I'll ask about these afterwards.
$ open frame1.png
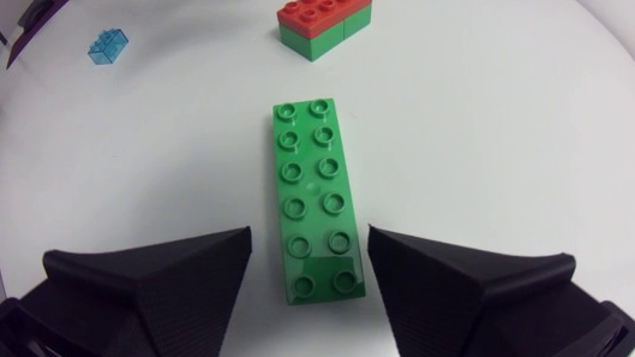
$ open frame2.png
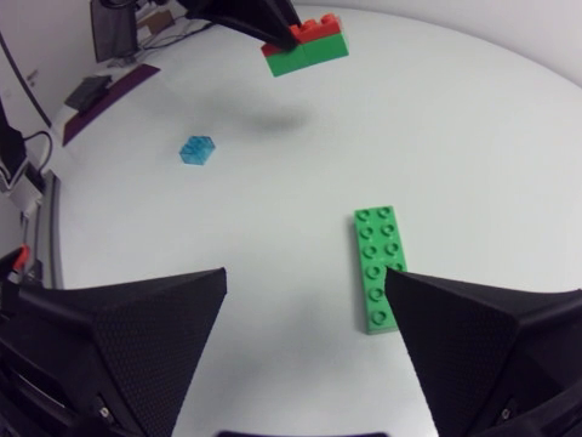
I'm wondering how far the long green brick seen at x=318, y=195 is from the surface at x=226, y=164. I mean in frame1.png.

6.1 centimeters

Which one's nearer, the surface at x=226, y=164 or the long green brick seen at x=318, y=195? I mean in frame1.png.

the long green brick seen at x=318, y=195

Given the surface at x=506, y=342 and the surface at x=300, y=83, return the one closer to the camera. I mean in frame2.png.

the surface at x=506, y=342

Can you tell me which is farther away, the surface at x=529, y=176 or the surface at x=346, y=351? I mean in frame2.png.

the surface at x=529, y=176

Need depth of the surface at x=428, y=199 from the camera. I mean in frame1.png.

13.4 centimeters

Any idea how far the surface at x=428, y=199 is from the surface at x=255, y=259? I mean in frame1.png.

9.2 centimeters

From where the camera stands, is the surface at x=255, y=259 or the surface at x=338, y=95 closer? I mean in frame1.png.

the surface at x=255, y=259

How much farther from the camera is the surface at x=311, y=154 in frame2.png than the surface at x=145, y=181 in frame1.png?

14.3 centimeters

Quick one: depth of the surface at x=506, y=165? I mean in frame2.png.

22.2 centimeters

